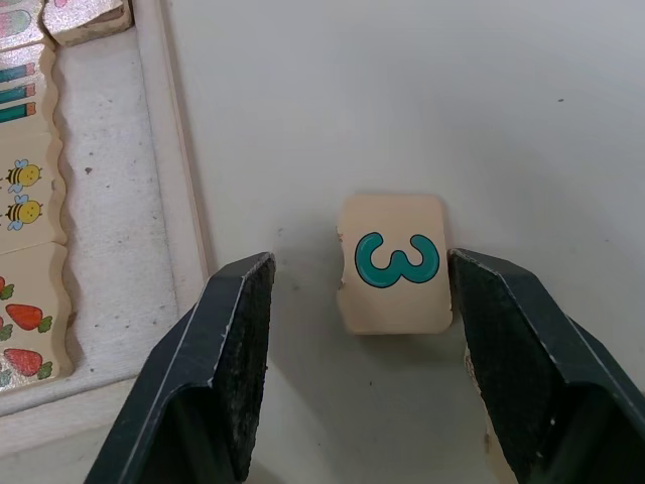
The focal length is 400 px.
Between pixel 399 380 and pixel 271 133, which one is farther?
pixel 271 133

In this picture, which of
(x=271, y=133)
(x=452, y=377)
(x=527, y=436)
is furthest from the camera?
(x=271, y=133)

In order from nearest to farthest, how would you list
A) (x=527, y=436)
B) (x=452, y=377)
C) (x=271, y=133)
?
(x=527, y=436), (x=452, y=377), (x=271, y=133)

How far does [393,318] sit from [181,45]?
0.111 meters

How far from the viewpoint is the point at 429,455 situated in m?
0.087

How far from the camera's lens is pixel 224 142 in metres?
0.118

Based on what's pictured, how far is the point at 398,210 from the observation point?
10.6 cm

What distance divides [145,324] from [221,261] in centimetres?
2.5

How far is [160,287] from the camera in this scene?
0.104 meters

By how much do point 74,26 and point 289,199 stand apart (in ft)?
0.311

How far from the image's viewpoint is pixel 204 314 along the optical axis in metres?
0.070

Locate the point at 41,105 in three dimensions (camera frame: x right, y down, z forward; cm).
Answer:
(-8.7, -4.2, 12.1)

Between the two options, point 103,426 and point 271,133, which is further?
point 271,133

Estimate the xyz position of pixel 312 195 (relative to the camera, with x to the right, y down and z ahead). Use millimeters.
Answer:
(-3, -13, 111)

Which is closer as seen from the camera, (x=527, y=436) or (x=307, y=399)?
(x=527, y=436)

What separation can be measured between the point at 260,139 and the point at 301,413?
7.6cm

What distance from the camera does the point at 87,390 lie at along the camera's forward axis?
0.315ft

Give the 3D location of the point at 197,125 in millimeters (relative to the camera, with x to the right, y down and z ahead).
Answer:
(-39, -35, 120)

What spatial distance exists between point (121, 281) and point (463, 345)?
0.292ft

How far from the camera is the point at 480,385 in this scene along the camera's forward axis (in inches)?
3.51

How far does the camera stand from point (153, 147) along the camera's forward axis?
0.116 m

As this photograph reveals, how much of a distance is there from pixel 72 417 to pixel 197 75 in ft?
0.337

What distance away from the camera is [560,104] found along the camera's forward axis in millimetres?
117
